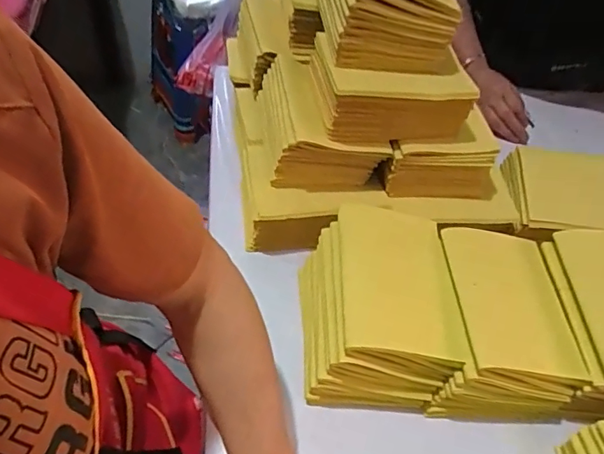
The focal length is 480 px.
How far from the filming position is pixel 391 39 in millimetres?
489

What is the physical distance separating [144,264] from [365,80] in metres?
0.343

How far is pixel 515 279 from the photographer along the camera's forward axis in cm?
49.2

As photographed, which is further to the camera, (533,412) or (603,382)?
(533,412)

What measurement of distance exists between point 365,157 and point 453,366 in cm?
24.5

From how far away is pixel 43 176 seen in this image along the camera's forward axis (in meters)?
0.213

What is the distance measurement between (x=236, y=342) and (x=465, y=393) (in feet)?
0.772

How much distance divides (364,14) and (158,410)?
536 mm

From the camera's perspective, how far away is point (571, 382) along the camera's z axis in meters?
0.444

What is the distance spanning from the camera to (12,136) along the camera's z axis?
19.8 cm

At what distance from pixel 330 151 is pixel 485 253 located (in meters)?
0.196

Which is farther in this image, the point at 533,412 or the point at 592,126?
the point at 592,126

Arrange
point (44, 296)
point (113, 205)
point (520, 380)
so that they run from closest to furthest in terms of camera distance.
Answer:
1. point (44, 296)
2. point (113, 205)
3. point (520, 380)

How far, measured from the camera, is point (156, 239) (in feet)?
0.955

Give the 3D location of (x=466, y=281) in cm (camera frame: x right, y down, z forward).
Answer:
(16.3, 5.4, 47.9)

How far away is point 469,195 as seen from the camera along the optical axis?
602 millimetres

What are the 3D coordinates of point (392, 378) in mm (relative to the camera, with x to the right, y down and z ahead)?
(84, 140, 447)

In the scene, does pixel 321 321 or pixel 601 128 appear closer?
pixel 321 321

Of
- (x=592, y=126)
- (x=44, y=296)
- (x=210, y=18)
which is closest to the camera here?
(x=44, y=296)

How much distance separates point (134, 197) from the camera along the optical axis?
27.4 centimetres

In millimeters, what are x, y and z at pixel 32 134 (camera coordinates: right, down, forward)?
(-113, -39, 203)

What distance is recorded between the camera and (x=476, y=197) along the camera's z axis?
1.988 feet

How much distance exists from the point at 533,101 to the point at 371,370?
2.271ft
